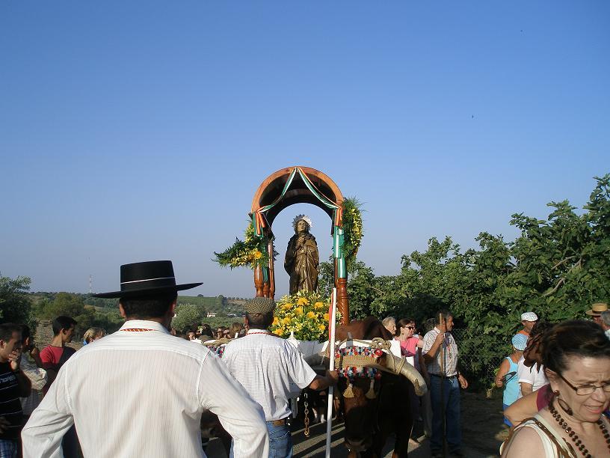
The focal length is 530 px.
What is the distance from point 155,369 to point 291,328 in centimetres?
556

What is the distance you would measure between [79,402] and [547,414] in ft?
6.51

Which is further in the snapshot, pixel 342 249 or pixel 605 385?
pixel 342 249

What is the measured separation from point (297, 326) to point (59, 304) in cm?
3410

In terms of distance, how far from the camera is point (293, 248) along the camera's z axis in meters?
11.1

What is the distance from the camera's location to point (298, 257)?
10953 mm

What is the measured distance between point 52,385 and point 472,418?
9020mm

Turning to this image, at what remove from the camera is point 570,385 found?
2.22 meters

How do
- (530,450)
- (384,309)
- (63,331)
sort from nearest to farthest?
(530,450), (63,331), (384,309)

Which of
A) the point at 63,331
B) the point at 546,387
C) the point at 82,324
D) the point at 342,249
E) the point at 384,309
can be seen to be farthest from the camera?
the point at 82,324

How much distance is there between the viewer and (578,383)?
7.21ft

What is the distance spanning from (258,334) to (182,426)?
243cm

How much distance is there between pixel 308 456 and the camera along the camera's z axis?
7.78 meters

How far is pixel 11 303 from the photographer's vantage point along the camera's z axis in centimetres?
2236

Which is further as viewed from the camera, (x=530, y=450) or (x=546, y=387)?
(x=546, y=387)

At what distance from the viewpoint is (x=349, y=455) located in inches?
228

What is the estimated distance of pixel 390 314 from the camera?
14.5 meters

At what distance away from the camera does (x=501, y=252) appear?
39.1ft

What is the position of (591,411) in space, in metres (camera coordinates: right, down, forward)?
(1.15, 0.73, 2.14)

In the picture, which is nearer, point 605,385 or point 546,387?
point 605,385

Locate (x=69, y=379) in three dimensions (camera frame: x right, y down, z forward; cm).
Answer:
(-102, 65, 231)

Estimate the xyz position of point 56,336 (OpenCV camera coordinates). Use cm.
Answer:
(-291, 126, 624)

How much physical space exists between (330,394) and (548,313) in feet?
22.4
